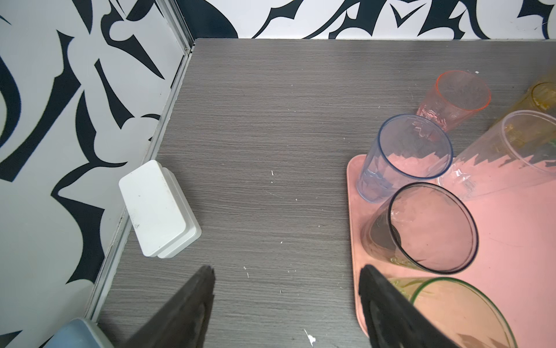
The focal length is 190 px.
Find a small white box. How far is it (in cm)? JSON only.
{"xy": [166, 227], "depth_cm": 28.8}
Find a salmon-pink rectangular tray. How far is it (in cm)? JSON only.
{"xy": [512, 271], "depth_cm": 29.5}
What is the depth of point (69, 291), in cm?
31.5
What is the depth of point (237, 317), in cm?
28.8
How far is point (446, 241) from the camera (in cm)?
21.9
